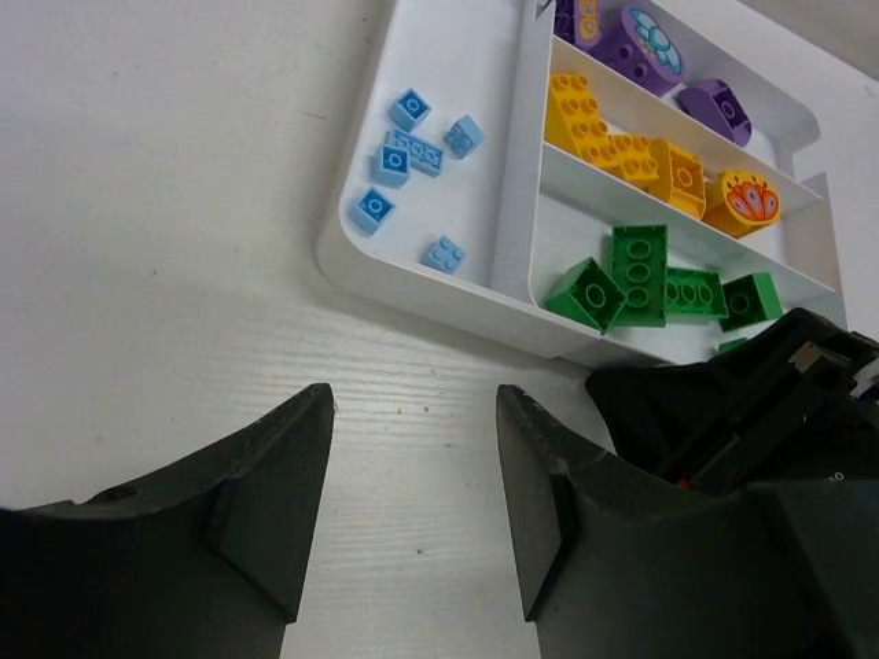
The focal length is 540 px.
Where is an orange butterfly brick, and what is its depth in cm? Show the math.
Location: (743, 199)
Opposite edges: (740, 237), (746, 172)
Size in the image = √((746 - 740)² + (237 - 172)²) = 65 px
True size ≈ 4.5 cm
Depth = focal length × true size / size in the image = 540 × 4.5 / 65 = 37.4 cm
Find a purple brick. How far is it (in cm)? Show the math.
Location: (709, 102)
Opposite edges: (689, 87), (752, 129)
Size in the image = √((752 - 689)² + (129 - 87)²) = 76 px
True size ≈ 5.9 cm
Depth = focal length × true size / size in the image = 540 × 5.9 / 76 = 41.9 cm
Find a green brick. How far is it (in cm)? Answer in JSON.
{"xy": [639, 250], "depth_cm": 31.9}
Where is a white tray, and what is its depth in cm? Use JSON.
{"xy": [529, 209], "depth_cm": 26.7}
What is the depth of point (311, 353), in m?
0.24
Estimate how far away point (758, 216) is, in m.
0.36
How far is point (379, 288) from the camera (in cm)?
23.9
